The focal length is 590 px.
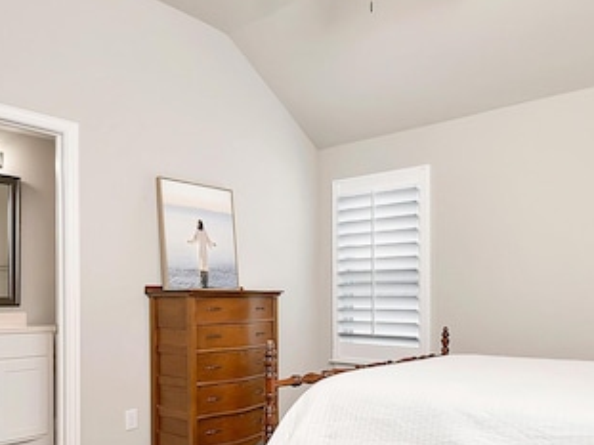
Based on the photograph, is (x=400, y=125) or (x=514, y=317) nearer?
(x=514, y=317)

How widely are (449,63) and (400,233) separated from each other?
121cm

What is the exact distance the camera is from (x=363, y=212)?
14.8 ft

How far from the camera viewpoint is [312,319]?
15.4 feet

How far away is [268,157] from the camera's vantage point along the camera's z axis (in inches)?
179

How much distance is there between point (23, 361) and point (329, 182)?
2.57 m

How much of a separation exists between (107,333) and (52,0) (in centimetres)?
184

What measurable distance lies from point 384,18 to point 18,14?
1.97m

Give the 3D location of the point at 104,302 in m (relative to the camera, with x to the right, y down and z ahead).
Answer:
(-1.11, 0.48, 3.51)

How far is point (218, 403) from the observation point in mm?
3493

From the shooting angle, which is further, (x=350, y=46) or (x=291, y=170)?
(x=291, y=170)

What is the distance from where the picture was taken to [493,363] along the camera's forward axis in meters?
2.79

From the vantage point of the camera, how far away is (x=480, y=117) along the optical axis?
3.85m

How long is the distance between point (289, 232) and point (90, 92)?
1.71 m

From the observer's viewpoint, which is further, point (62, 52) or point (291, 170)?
point (291, 170)

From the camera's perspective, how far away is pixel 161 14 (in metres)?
3.98

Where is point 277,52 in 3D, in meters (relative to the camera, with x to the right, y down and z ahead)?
(-0.11, -1.15, 4.27)

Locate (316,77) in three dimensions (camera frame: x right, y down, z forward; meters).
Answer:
(0.15, -1.00, 4.28)

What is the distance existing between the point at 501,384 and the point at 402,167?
2.44 meters

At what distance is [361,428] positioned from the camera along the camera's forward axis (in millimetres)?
2065

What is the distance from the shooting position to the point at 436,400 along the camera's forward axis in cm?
194
